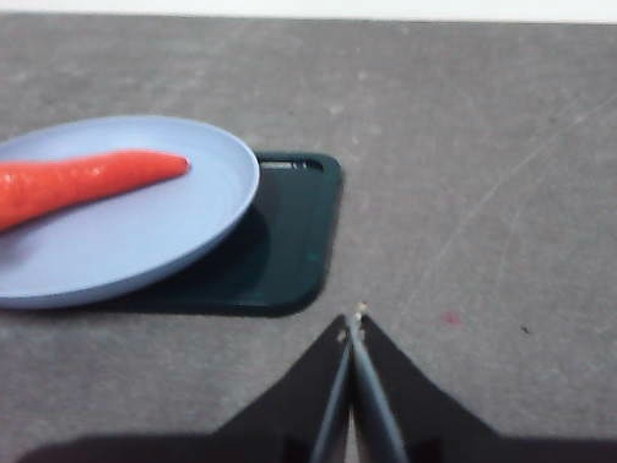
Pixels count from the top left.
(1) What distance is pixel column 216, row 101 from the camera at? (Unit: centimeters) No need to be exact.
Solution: 52 cm
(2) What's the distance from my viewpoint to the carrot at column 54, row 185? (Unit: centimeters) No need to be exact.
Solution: 35 cm
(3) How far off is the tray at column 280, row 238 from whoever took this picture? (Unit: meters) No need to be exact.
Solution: 0.34 m
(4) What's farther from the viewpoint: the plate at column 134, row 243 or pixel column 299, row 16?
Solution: pixel column 299, row 16
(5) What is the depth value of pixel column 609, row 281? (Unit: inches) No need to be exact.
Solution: 12 in
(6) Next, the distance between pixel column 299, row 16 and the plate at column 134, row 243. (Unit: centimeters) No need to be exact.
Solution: 49 cm
